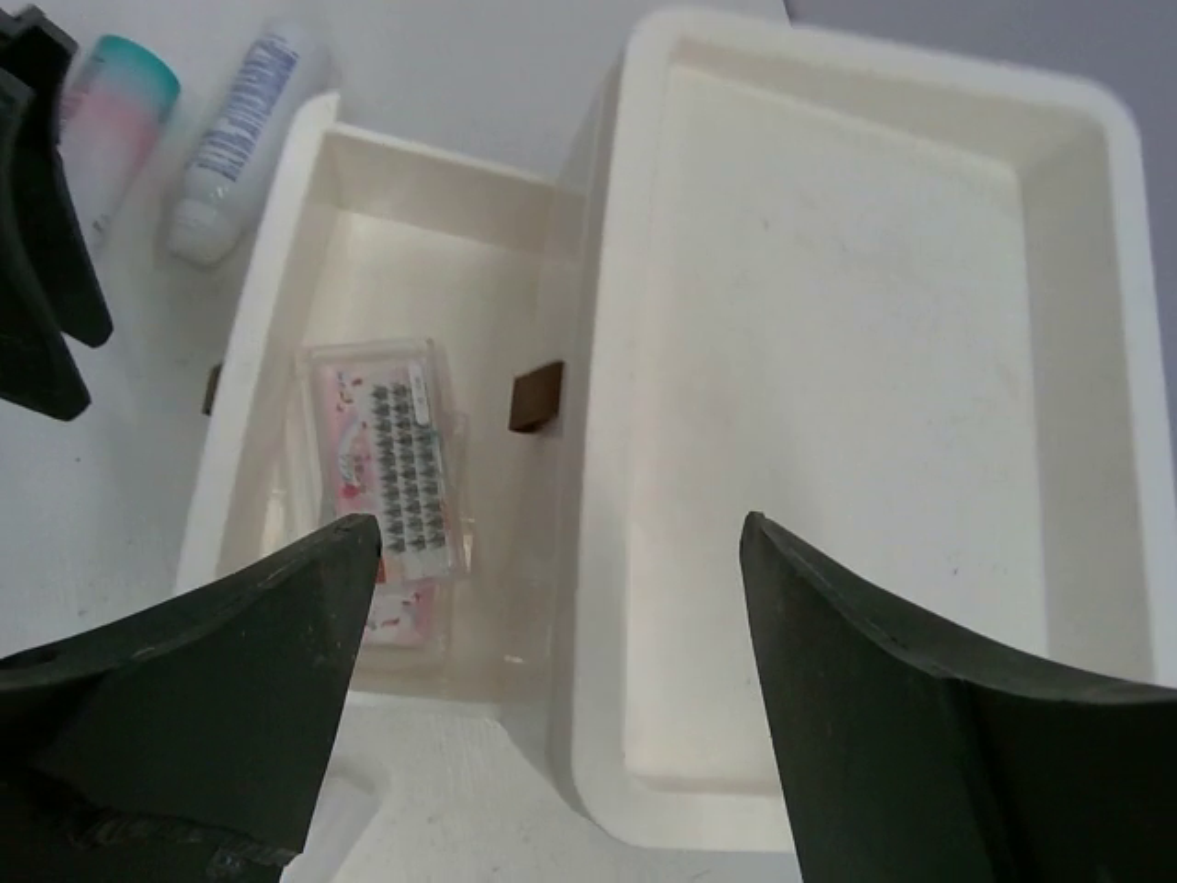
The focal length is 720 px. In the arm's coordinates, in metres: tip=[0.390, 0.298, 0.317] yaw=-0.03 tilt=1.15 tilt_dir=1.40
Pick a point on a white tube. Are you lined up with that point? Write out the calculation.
White tube: pixel (284, 72)
Going straight down, the gripper lands at: (445, 583)
Offset right in the image ~ -0.105 m
Offset up in the image ~ 0.294 m
Image right, in the arm's axes = (cos(yaw), sin(yaw)) = (cos(-0.03), sin(-0.03)) = (1.000, -0.030)
Image up, in the arm's axes = (-sin(yaw), cos(yaw)) = (0.030, 1.000)
Move = offset right * image right + offset up * image up = -0.105 * (1.000, -0.030) + 0.294 * (0.030, 1.000) = (-0.096, 0.297) m
Target = tip + move = (0.390, 0.298) + (-0.096, 0.297) = (0.294, 0.595) m
Distance to move = sqrt((-0.096)**2 + 0.297**2) = 0.312 m
Lined up (within 0.02 m)? 0.312 >= 0.02, so no
